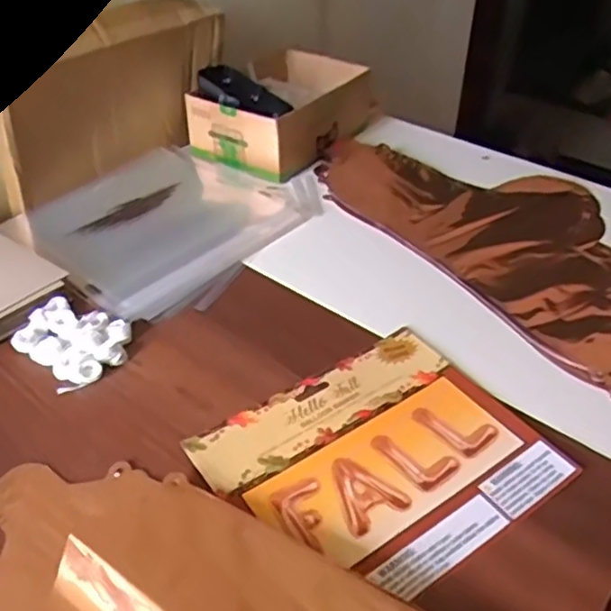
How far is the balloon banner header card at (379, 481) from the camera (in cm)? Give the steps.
Edge pixels: (181, 445), (578, 473)
True span ≈ 25.1 cm
Span in pixels = sqrt((578 - 181)^2 + (473 - 445)^2) = 398 px
Focal length ≈ 640 px
Depth = focal length * true span / span in pixels = 640 * 25.1 / 398 = 40.4 cm
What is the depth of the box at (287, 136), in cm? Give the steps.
Edge pixels: (195, 151), (369, 69)
True span ≈ 21.3 cm
Span in pixels = sqrt((369 - 195)^2 + (151 - 69)^2) = 192 px
Depth = focal length * true span / span in pixels = 640 * 21.3 / 192 = 71.0 cm
